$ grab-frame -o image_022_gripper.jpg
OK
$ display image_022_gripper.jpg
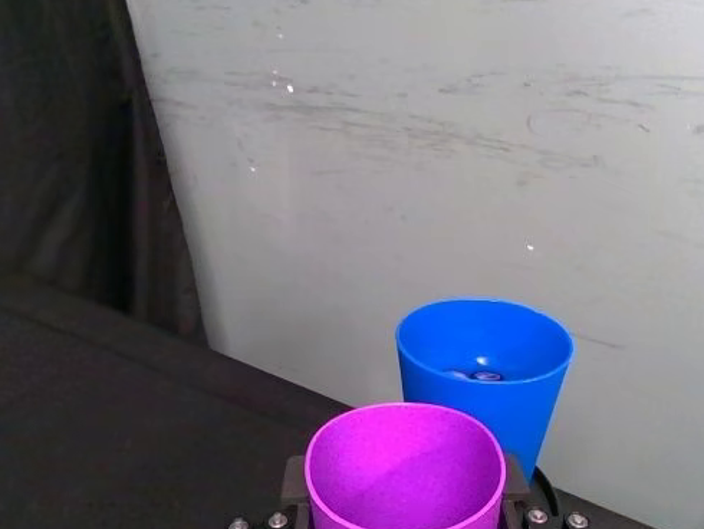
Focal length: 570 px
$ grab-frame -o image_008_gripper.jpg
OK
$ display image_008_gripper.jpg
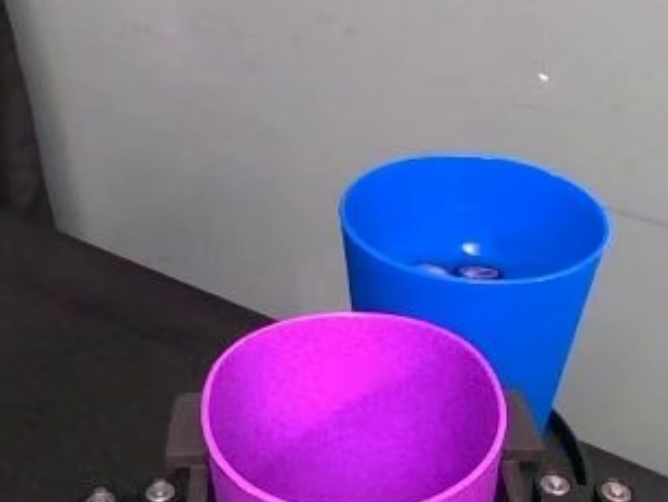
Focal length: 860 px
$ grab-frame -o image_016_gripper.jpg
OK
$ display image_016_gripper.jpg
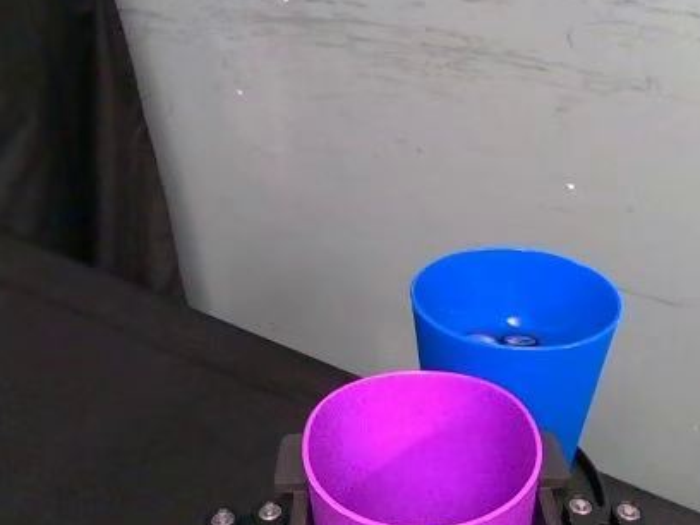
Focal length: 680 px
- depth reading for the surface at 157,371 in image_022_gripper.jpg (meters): 0.497
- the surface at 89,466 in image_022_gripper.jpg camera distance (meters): 0.396
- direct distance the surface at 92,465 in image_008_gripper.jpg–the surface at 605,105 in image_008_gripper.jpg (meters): 0.400
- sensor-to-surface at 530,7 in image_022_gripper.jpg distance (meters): 0.508
